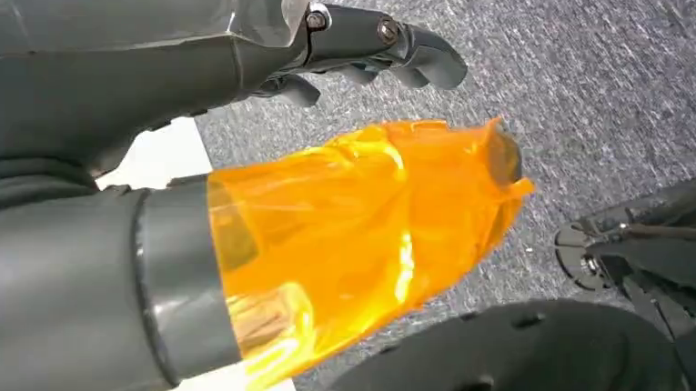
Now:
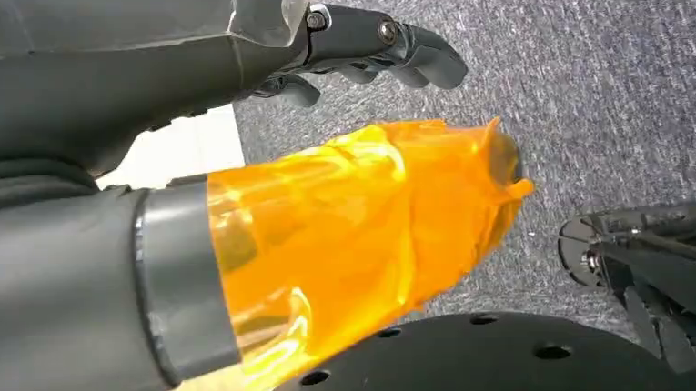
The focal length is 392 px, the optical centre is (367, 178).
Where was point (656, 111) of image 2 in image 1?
[612, 111]
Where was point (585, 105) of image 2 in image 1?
[548, 119]
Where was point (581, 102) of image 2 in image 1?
[544, 116]
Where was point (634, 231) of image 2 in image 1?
[623, 225]
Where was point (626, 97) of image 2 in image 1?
[583, 104]
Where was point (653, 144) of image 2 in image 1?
[618, 141]
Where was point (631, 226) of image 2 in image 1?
[619, 222]
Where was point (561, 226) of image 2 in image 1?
[555, 236]
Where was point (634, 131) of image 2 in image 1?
[598, 133]
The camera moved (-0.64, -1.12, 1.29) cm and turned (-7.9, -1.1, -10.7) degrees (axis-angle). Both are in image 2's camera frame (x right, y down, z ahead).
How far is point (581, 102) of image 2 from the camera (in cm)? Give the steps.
In image 1: (544, 116)
Lens distortion: small
Corrected for the turn = (544, 116) rotated by (7.9, 1.1, 10.7) degrees = (572, 95)
Shift in x = 572 - 581 = -9 px, too small to triangulate
Depth by eye ≈ 50.8 cm
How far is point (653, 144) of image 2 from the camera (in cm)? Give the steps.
In image 1: (618, 141)
Lens distortion: small
Corrected for the turn = (618, 141) rotated by (7.9, 1.1, 10.7) degrees = (640, 135)
Shift in x = 640 - 653 = -13 px
Pixels from centre = 640 - 367 = 273 px
Depth = (focal length * move right - pixels from centre * move ahead) / shift = (392 * (-0.64) - 273 * 1.29) / (-13) = (-250.88 - 352.17) / (-13) = -603.05 / (-13) = 46.4 cm
